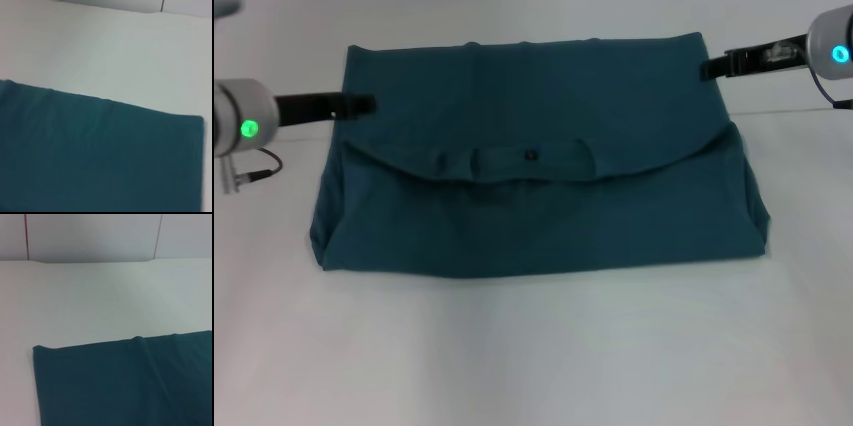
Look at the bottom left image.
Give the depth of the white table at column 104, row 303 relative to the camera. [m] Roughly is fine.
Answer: I'd say 0.60 m.
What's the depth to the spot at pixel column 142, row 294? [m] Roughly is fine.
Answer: 0.65 m.
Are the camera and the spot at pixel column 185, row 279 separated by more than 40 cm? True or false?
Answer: true
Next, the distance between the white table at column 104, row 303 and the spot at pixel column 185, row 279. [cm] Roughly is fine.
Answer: The distance is about 29 cm.
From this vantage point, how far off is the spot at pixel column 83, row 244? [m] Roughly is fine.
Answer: 0.78 m or so.
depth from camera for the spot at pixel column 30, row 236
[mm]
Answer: That's 732 mm.
